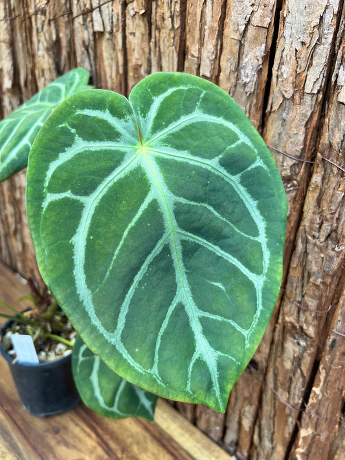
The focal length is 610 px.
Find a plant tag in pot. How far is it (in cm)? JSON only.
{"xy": [24, 349], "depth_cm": 70.7}
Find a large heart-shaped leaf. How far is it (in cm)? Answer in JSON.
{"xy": [161, 231], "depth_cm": 51.9}
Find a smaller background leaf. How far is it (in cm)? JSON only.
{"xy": [108, 388], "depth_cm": 69.1}
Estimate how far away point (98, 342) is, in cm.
49.9
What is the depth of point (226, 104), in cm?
53.9
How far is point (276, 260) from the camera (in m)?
0.52
